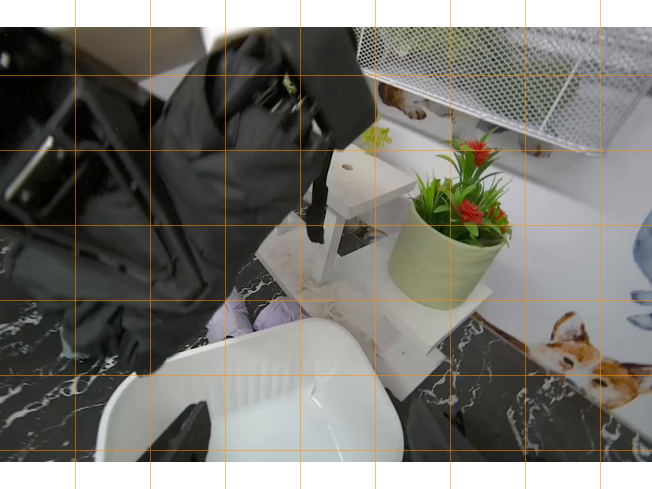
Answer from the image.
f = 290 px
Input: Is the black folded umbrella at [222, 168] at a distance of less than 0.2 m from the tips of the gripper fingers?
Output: yes
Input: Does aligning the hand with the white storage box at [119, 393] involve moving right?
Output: no
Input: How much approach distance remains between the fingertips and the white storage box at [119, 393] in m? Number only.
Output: 0.110
